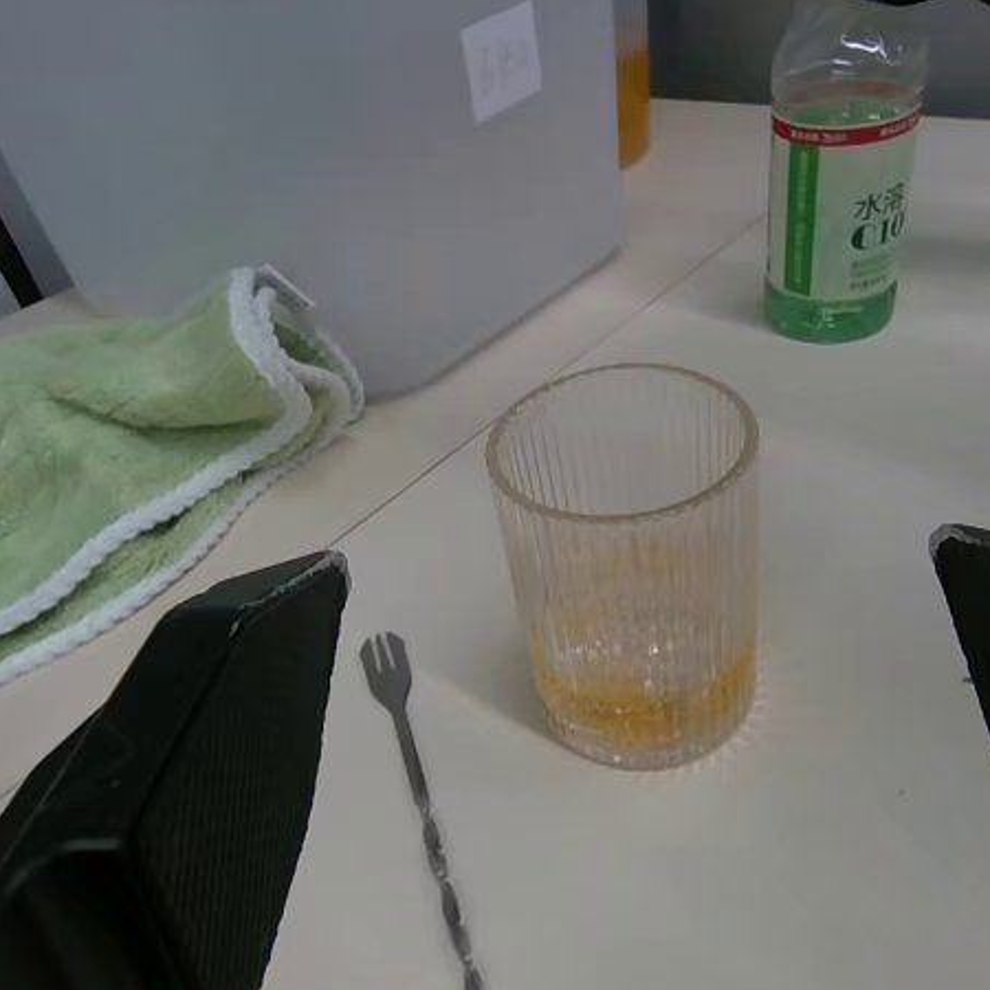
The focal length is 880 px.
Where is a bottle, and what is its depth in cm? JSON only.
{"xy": [852, 64], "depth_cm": 34.5}
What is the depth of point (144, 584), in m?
0.327
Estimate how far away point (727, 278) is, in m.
0.485
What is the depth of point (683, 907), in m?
0.210
